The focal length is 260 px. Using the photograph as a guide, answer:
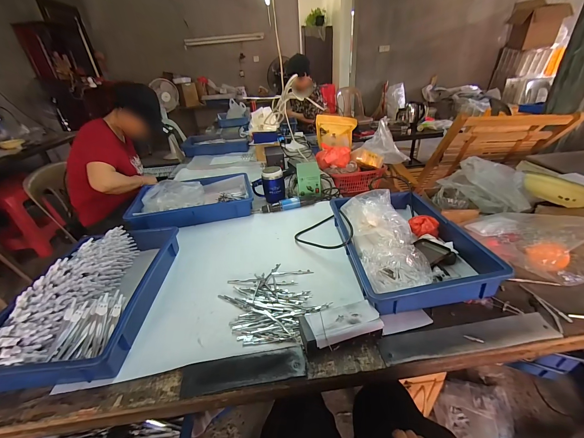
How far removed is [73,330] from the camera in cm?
51.4

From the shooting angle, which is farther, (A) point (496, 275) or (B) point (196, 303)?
(B) point (196, 303)

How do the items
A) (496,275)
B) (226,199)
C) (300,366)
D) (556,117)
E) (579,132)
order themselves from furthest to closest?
(579,132), (556,117), (226,199), (496,275), (300,366)

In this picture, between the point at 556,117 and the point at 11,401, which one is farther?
the point at 556,117

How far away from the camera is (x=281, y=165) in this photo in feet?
4.521

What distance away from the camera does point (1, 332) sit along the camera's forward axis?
466 mm

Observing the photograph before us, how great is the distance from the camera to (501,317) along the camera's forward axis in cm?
53.0

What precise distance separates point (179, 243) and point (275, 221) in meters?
0.326

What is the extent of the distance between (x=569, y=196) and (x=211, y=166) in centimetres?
151.1

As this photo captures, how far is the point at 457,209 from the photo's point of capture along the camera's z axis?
0.806 metres

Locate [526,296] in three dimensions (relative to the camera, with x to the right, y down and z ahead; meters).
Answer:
(0.519, 0.171, 0.573)

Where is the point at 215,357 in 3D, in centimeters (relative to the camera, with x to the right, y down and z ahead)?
(-14.7, 26.6, 49.8)

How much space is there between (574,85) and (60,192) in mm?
2703

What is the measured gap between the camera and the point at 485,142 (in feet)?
4.424

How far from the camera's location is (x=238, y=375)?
460mm

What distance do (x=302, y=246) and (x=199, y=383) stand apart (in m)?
0.440

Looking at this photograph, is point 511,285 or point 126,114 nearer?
point 511,285

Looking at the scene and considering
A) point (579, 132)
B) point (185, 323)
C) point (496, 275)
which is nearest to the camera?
point (496, 275)

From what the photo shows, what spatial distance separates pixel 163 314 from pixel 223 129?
8.117ft

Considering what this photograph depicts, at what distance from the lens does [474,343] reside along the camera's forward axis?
18.98 inches

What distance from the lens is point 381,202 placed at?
0.696m

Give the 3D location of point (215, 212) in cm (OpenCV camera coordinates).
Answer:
(-28.4, -2.5, 95.5)

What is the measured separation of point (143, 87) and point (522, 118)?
184.4 centimetres
